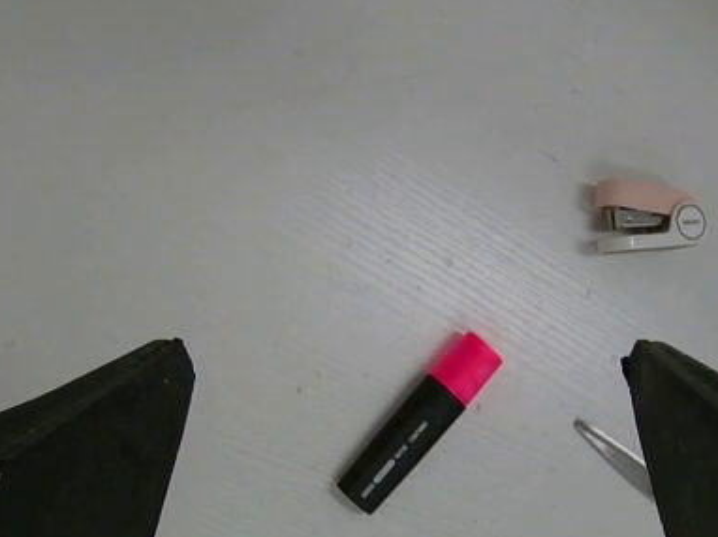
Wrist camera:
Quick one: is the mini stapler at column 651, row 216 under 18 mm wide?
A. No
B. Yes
A.
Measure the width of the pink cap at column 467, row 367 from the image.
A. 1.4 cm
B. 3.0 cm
B.
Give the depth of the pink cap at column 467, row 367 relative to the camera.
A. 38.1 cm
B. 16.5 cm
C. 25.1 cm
A.
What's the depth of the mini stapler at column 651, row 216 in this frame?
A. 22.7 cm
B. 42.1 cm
B.
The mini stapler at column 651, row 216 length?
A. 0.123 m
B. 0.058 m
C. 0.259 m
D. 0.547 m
B.
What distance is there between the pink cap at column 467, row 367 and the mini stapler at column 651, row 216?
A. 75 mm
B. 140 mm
B.
